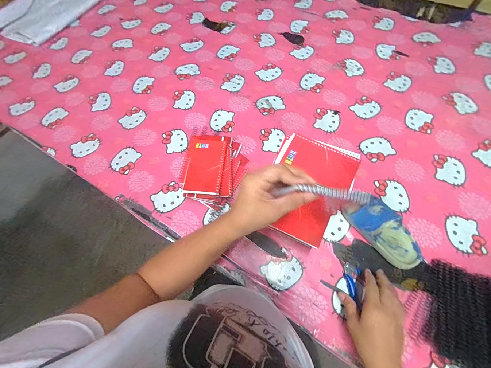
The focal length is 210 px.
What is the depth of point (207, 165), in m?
0.469
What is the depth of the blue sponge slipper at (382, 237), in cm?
43.1
